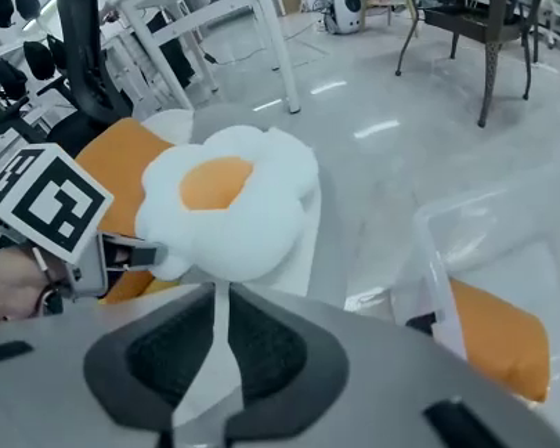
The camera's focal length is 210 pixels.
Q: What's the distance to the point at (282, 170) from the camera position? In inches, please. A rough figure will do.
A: I'd say 13 inches.
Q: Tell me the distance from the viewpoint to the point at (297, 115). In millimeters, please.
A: Close to 964 millimeters.
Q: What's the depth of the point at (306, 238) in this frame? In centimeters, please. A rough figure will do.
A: Looks like 34 centimeters.
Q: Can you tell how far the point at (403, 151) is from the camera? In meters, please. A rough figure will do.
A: I'd estimate 0.73 meters.
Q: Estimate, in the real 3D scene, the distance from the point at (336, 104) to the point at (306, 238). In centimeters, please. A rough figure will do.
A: Roughly 90 centimeters.
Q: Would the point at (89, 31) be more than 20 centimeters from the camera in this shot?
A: Yep
